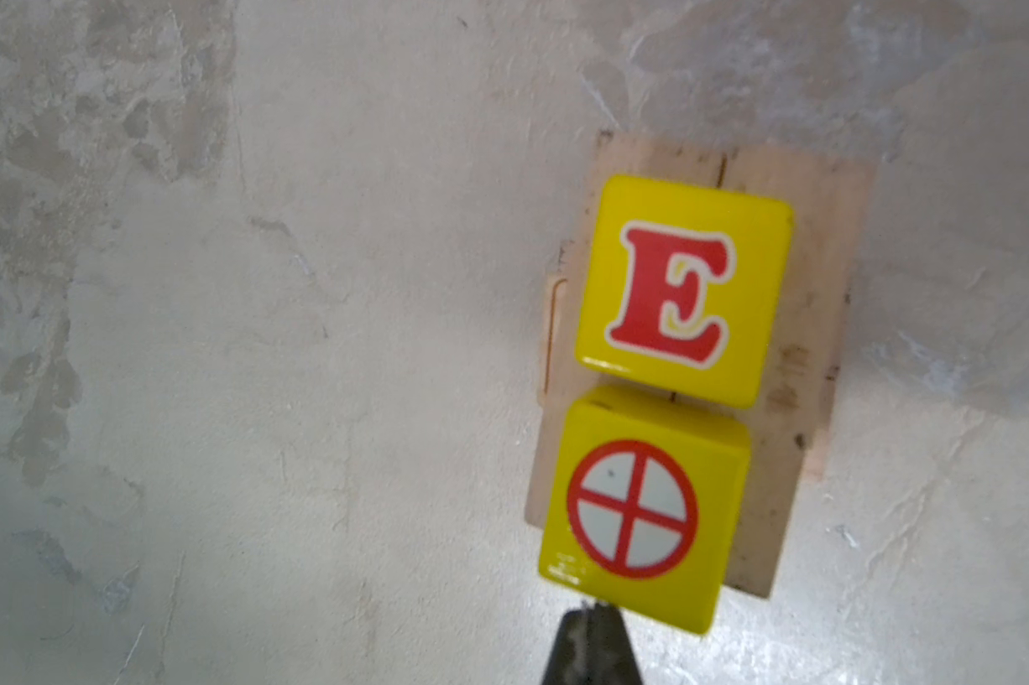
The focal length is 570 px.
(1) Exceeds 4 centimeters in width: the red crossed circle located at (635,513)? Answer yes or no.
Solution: no
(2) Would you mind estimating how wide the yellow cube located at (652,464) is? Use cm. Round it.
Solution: approx. 3 centimeters
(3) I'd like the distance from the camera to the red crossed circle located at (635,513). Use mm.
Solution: approx. 88 millimeters
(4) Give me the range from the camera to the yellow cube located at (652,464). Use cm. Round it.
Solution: approx. 9 centimeters
